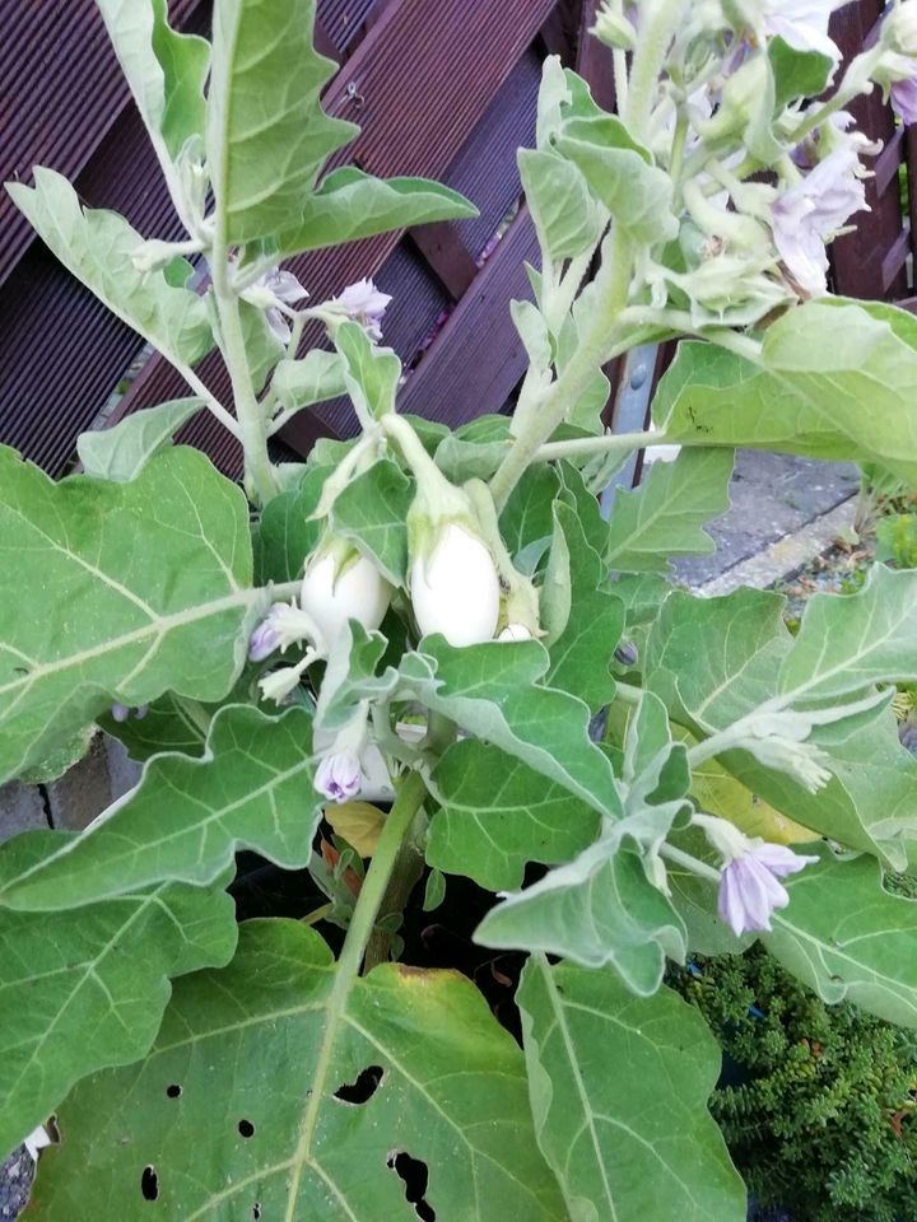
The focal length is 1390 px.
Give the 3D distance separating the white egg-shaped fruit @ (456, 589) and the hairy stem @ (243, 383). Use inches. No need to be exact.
6 in

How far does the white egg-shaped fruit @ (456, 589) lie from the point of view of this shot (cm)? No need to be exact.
52 cm

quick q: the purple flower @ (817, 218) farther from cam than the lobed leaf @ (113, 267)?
No

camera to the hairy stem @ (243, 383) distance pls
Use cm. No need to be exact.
60 cm

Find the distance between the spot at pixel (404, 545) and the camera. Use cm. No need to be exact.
53 cm

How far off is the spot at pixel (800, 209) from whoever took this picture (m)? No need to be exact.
0.47 m

